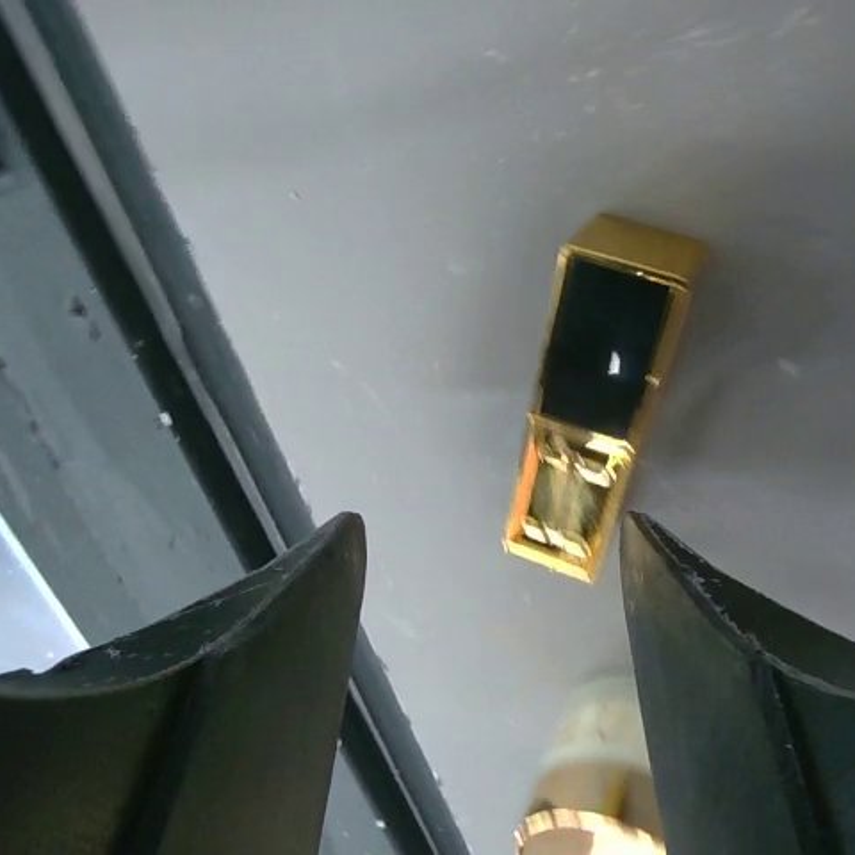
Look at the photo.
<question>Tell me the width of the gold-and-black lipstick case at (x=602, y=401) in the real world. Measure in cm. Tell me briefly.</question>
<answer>It's about 2.2 cm across.</answer>
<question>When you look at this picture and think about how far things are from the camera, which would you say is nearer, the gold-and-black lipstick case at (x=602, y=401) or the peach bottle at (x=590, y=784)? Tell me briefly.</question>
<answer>That's the gold-and-black lipstick case.</answer>
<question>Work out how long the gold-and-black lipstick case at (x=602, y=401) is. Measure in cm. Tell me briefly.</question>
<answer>It's 7.8 cm long.</answer>
